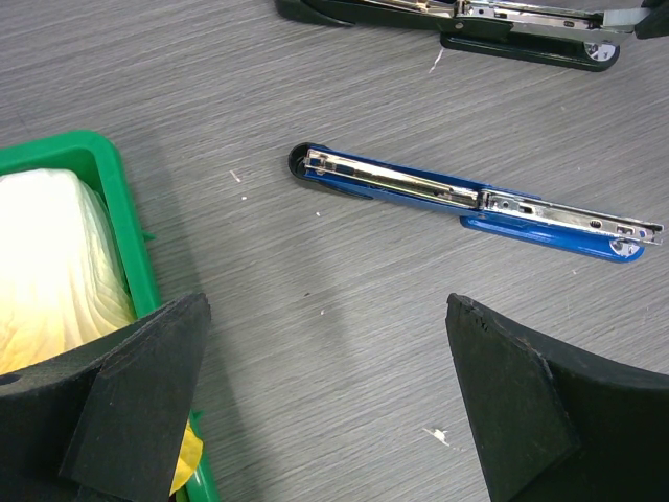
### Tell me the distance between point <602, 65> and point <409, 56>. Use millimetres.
165 mm

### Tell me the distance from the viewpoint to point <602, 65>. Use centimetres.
34.0 cm

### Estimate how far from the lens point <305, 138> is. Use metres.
0.312 m

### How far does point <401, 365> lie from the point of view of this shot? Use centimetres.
30.3 cm

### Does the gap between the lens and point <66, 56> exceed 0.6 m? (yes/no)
no

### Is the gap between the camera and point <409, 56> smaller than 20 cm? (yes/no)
no

